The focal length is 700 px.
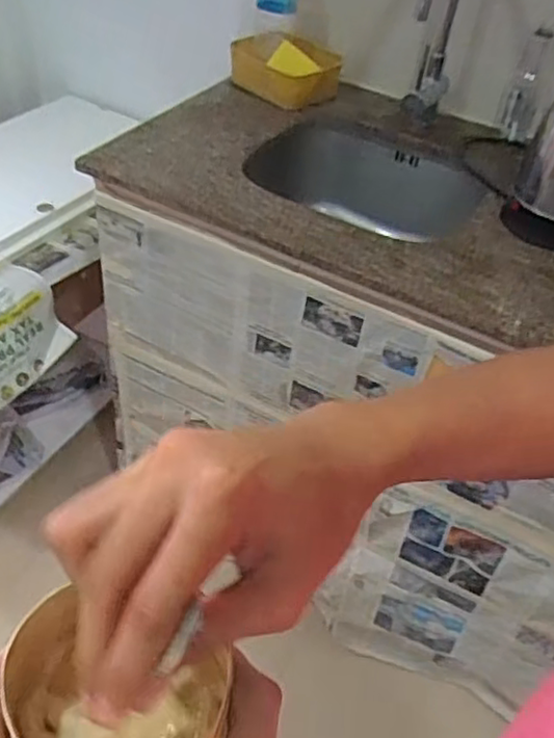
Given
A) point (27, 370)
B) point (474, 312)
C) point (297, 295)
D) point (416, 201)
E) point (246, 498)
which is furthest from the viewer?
point (416, 201)

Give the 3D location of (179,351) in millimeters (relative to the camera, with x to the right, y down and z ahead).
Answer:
(-185, -32, 1319)

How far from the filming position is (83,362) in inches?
81.49

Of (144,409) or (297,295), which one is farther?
(144,409)

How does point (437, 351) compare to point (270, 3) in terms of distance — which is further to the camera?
point (270, 3)

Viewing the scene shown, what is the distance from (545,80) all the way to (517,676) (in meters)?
1.149

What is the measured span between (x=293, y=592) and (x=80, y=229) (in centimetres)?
134.3

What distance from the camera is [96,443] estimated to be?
6.134 ft

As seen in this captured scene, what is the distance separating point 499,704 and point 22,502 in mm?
1142

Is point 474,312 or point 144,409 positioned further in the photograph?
point 144,409

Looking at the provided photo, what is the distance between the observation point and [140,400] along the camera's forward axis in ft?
4.837

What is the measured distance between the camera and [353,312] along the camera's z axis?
1.052 meters

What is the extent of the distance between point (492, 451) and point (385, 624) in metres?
1.158

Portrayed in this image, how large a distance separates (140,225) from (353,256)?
0.382 meters

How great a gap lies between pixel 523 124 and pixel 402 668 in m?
1.149

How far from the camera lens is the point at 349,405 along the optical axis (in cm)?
32.4

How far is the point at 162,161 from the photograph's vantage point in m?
1.176

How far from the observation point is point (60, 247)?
1403 mm

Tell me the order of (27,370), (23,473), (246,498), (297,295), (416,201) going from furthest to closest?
1. (23,473)
2. (416,201)
3. (27,370)
4. (297,295)
5. (246,498)

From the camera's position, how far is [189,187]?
113.2 cm

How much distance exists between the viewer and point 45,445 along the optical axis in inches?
73.85

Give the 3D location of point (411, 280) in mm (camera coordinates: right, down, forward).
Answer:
(188, -124, 987)

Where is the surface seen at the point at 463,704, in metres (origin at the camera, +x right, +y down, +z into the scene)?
(0.387, 0.699, 1.451)
